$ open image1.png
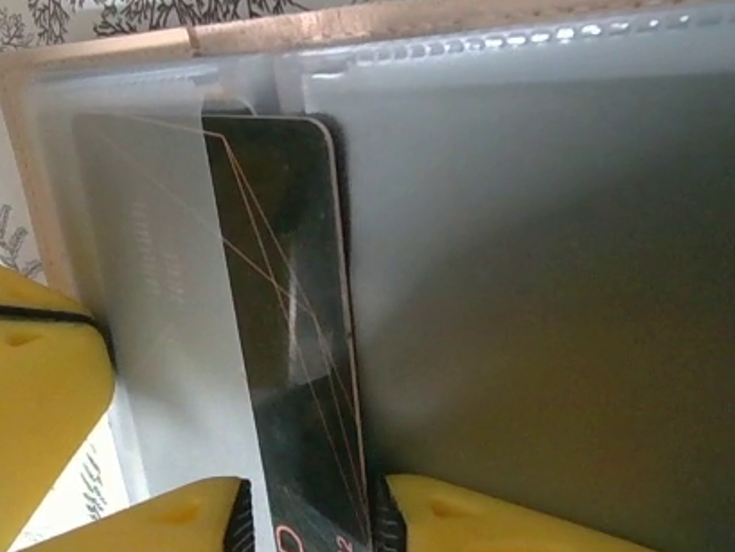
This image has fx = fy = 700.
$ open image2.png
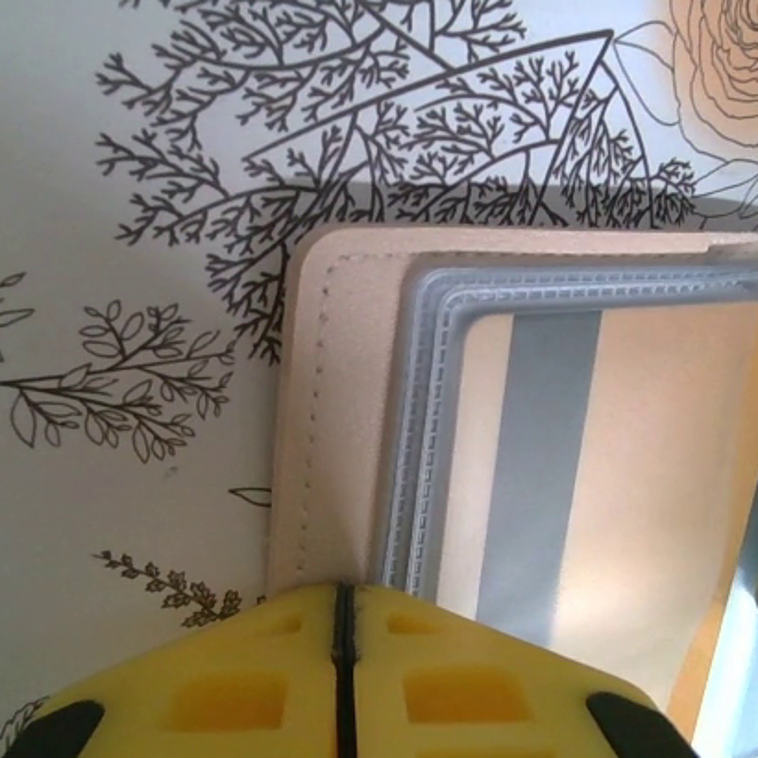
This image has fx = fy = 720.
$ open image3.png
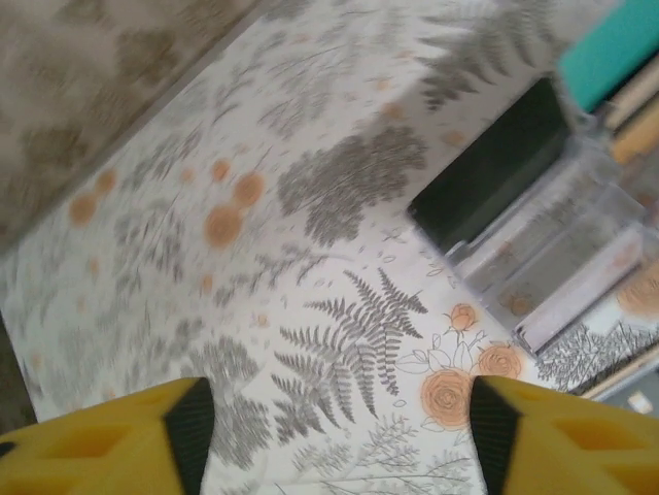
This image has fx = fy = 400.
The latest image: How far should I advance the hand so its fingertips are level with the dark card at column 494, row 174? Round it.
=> Approx. 5 in.
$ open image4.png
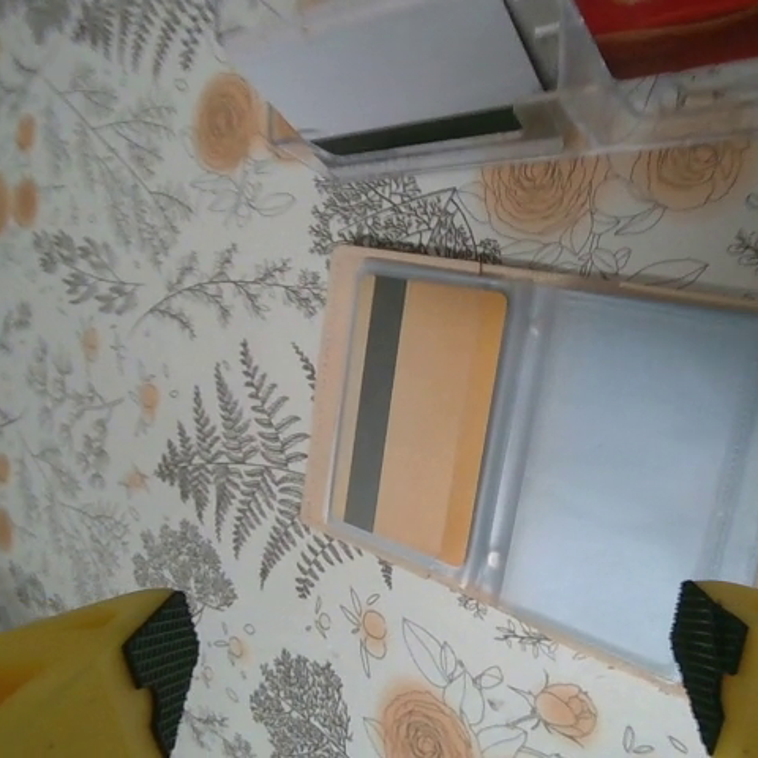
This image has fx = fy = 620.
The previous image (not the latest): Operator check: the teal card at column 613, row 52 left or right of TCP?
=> Right.
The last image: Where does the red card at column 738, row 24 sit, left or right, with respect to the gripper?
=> Right.
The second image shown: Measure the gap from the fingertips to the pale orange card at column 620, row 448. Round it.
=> Approx. 2 in.
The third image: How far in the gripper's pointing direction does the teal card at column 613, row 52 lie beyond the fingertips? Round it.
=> Approx. 6 in.
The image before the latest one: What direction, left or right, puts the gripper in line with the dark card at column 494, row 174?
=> Right.
